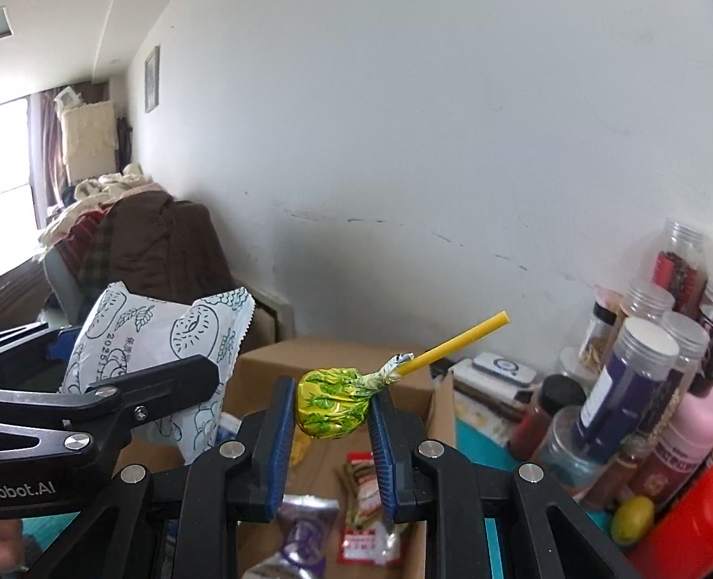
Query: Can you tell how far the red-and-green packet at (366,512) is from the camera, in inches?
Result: 9.0 in.
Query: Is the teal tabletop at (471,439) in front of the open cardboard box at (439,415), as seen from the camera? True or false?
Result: False.
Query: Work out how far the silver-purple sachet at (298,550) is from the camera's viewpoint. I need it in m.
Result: 0.197 m.
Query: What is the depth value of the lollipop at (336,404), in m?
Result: 0.099 m.
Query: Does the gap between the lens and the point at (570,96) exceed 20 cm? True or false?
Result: True.
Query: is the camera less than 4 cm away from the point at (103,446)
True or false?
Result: False.
